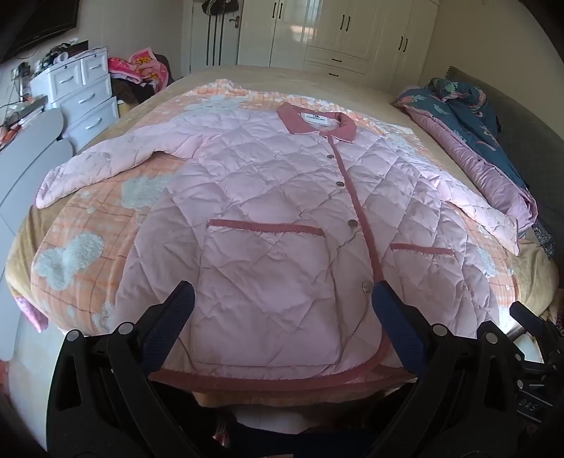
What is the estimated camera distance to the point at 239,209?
0.276m

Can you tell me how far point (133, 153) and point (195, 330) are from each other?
33.2 cm

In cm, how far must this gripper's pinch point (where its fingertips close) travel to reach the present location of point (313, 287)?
9.9

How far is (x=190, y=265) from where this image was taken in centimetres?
20.8

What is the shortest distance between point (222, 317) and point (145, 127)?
18.71 inches

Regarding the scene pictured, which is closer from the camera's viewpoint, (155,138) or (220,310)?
(220,310)

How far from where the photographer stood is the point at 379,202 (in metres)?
0.346

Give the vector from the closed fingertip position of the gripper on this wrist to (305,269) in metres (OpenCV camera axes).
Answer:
(0.025, 0.013, 0.098)

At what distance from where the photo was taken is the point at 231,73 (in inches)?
41.43

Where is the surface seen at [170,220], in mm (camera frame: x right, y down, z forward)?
(-133, -5, 235)

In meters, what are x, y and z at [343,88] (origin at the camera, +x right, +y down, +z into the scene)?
(0.392, -0.863, 1.148)

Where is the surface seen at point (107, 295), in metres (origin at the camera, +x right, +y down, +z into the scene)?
(-0.203, 0.082, 0.182)

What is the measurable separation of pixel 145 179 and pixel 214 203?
0.175 m

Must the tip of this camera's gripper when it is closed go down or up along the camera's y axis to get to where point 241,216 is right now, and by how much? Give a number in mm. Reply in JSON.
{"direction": "up", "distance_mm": 44}

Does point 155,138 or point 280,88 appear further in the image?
point 280,88

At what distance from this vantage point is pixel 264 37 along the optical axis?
1.808 meters

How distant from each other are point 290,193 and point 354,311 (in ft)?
0.611

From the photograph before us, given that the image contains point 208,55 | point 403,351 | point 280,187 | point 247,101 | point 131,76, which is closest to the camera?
point 403,351

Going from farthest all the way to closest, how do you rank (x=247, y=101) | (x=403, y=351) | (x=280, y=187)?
(x=247, y=101)
(x=280, y=187)
(x=403, y=351)

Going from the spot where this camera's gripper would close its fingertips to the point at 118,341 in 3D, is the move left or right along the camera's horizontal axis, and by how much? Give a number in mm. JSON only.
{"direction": "left", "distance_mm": 59}

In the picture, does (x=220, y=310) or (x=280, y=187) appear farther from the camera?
(x=280, y=187)

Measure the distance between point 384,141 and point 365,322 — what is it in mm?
523

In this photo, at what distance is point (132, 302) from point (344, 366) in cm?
21.2

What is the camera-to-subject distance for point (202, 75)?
3.165 feet

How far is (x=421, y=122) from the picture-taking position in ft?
3.024

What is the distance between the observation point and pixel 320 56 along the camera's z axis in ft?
6.460

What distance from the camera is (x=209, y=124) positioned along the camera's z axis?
1.430ft
